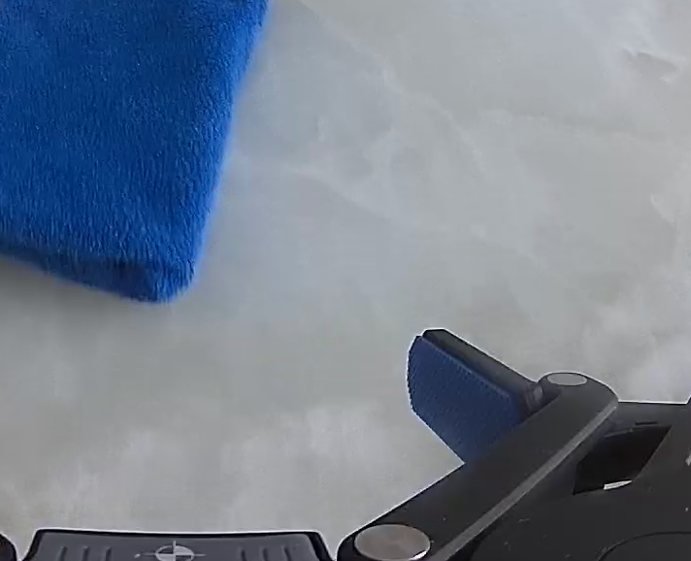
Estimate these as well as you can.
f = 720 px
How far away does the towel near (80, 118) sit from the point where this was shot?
258 mm
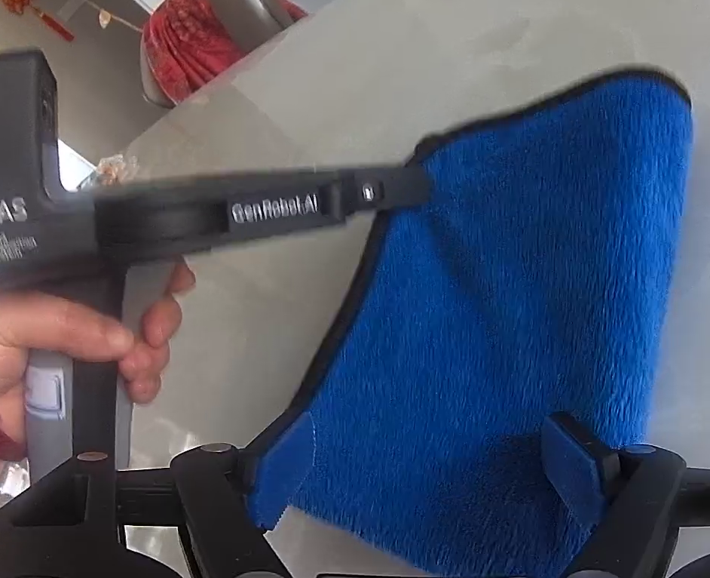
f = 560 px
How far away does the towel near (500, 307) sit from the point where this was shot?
185 mm
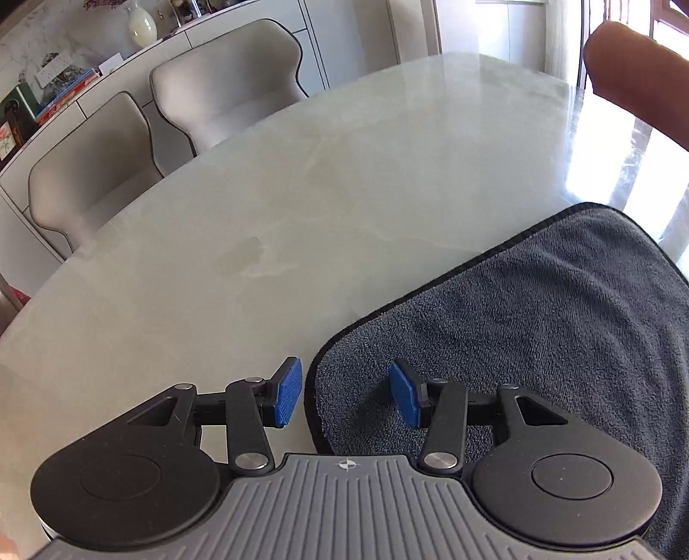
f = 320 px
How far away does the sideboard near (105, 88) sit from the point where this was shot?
639 mm
